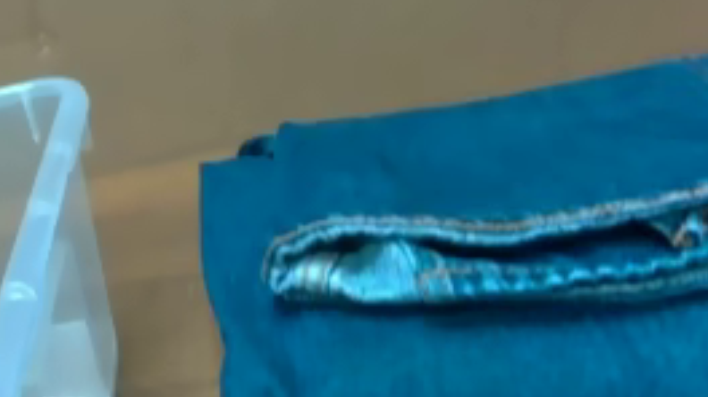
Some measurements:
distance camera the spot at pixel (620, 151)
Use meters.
Maybe 0.468 m.
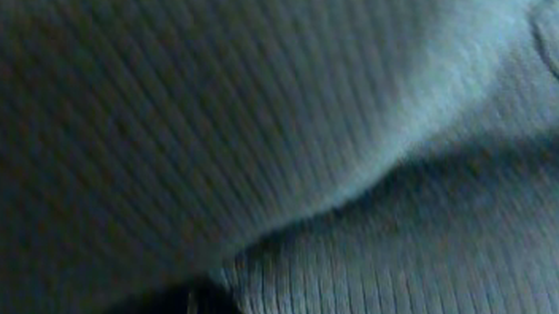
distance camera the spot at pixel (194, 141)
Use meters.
Maybe 0.084 m.
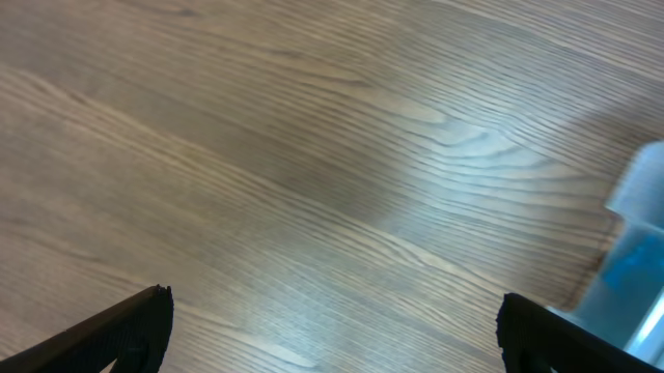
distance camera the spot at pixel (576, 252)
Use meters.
Maybe 0.308 m.
